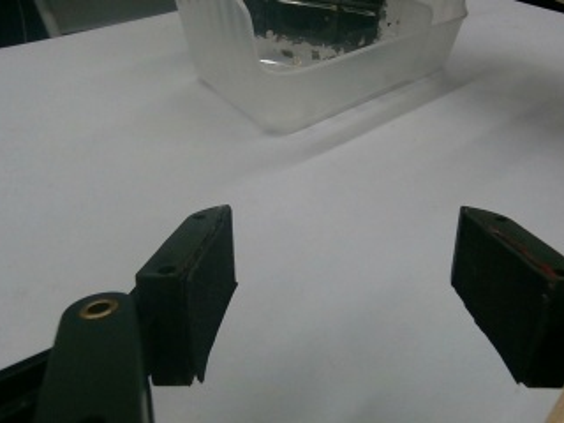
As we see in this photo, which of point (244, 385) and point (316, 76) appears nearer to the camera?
point (244, 385)

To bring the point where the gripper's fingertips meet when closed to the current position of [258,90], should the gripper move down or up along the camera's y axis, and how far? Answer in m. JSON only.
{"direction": "up", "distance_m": 0.089}

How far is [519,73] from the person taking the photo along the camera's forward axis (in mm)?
365

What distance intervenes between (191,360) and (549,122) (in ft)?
1.142

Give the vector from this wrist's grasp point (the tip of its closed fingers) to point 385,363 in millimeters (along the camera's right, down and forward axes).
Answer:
(28, 60, 54)

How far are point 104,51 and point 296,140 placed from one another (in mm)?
236

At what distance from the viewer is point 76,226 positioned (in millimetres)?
225

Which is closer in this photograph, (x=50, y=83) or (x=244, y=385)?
(x=244, y=385)

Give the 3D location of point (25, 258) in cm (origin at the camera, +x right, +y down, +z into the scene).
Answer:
(-13.4, 2.5, 21.0)

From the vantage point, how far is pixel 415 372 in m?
0.163

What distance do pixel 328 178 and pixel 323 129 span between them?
2.25 inches

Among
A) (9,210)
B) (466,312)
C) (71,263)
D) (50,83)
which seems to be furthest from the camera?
(50,83)

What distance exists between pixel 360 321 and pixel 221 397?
0.070 meters

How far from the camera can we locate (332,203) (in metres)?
0.236

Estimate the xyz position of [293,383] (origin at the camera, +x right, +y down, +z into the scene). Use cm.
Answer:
(0.5, 7.3, 16.1)

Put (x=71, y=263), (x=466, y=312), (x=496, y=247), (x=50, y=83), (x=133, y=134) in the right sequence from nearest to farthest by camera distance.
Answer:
(x=496, y=247) < (x=466, y=312) < (x=71, y=263) < (x=133, y=134) < (x=50, y=83)

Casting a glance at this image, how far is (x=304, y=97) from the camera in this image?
0.268 metres

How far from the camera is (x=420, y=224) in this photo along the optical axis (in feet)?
0.733

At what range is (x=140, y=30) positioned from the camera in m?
0.426

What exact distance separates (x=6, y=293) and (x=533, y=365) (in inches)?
8.70

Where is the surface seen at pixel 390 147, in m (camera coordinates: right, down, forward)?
(0.080, -0.047, 0.277)

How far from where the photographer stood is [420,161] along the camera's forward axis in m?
0.265

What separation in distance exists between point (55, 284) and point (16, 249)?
0.037 metres

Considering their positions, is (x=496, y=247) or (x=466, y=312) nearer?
(x=496, y=247)

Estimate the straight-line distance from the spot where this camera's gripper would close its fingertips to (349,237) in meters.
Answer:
0.107

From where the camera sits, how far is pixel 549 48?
412 millimetres

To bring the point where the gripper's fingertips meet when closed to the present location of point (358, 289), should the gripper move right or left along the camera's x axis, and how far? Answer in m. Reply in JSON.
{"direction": "right", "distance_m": 0.022}
